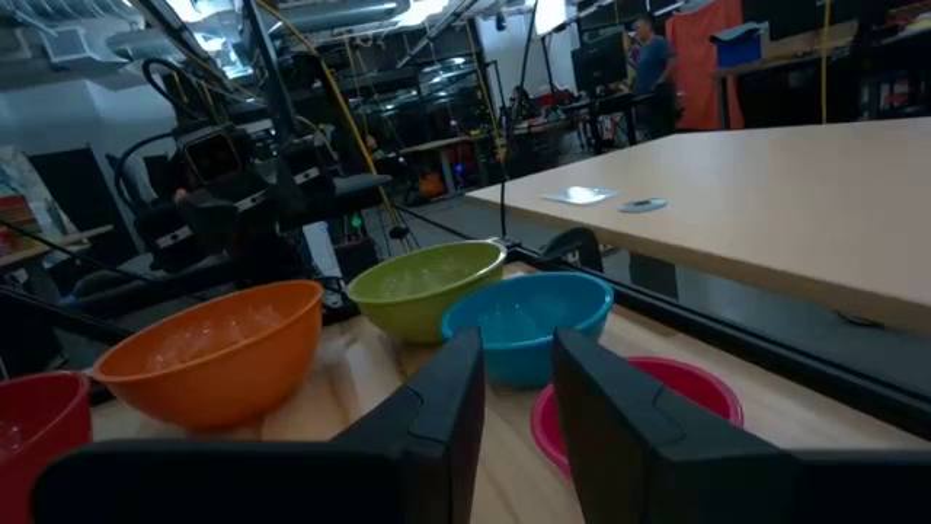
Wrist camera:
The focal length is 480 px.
side shift to align with the red bowl at pixel column 696, row 384 - 0.131m right
planar fingertip move to the orange bowl at pixel column 211, row 366 - 0.226m left and 0.162m down
the blue bowl at pixel column 531, row 304 distance from fingertips - 0.377m
